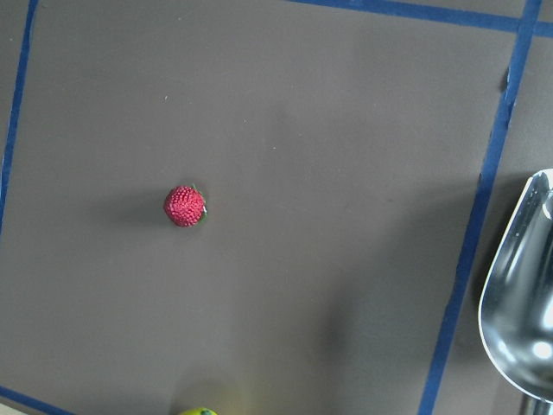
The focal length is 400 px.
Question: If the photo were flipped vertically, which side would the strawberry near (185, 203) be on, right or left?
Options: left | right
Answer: left

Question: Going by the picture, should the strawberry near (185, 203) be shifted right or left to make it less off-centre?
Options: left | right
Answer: right

